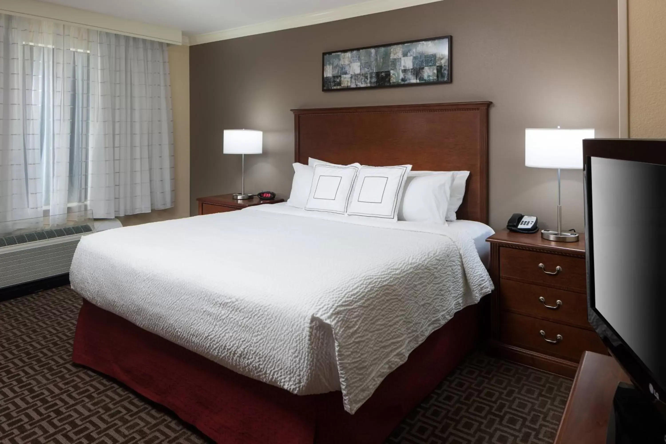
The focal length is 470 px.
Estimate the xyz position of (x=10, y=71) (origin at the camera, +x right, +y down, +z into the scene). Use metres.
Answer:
(-2.61, -1.22, 3.78)

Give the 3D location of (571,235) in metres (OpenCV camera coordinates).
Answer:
(1.35, 0.08, 2.64)

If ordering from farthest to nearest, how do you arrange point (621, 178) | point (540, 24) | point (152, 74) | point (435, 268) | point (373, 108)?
1. point (152, 74)
2. point (373, 108)
3. point (540, 24)
4. point (435, 268)
5. point (621, 178)

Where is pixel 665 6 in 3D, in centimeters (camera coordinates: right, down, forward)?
(80, -52, 113)

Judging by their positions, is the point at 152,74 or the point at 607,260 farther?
the point at 152,74

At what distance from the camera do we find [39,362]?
2.61m

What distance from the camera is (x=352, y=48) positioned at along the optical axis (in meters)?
3.83

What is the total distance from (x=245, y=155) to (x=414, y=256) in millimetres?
2977

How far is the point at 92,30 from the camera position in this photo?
4.25 metres

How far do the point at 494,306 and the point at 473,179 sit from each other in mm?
959

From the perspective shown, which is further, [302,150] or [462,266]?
[302,150]

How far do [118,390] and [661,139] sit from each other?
2.45 meters

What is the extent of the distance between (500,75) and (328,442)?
259 cm

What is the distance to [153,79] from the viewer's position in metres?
4.75

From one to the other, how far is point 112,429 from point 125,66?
3620mm

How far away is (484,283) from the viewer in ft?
8.31

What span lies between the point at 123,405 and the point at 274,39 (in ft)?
11.1

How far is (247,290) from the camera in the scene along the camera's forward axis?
68.0 inches

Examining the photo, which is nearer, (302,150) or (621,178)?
(621,178)

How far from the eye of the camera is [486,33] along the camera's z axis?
3.18 meters

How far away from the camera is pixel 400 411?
2.03m

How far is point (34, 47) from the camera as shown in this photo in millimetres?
3914

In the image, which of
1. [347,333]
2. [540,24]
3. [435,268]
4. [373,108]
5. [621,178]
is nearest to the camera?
[621,178]
